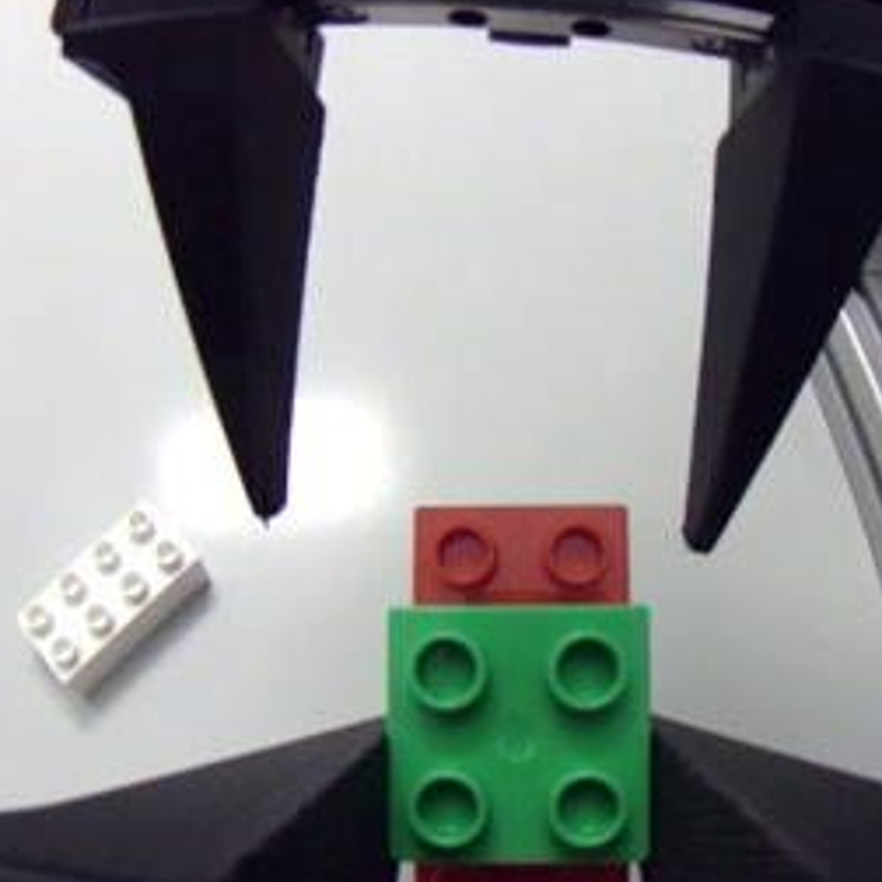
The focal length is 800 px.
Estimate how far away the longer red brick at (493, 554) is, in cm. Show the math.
Actual size ≈ 3.3 cm
Opposite edges: (411, 554), (628, 554)
Size in pixels = 628 - 411 = 217 px
Distance = focal length * actual size / size in pixels = 800 * 3.3 / 217 = 12.2 cm
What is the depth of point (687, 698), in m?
0.273
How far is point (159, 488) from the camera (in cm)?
27.8
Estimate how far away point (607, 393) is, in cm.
32.8
